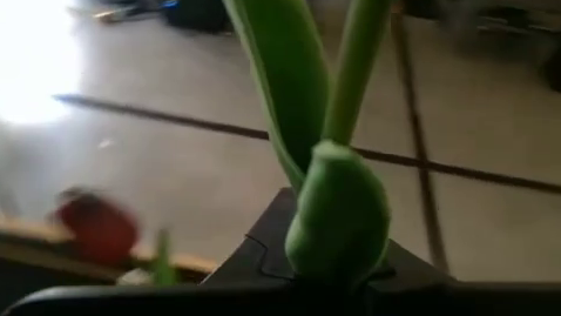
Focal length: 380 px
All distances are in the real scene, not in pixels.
The vector from the point at (x=546, y=62) to the point at (x=424, y=108) has a length of 139 centimetres.
The point at (x=242, y=224) appears at a camera distance of 164 centimetres.
The estimated depth of the point at (x=447, y=227) from the camera is 177 centimetres.
The photo places the point at (x=24, y=129) at a depth of 191 centimetres.
Looking at the point at (x=424, y=108) and the point at (x=546, y=62), the camera sits closer to the point at (x=424, y=108).
The depth of the point at (x=250, y=183) is 183 centimetres.
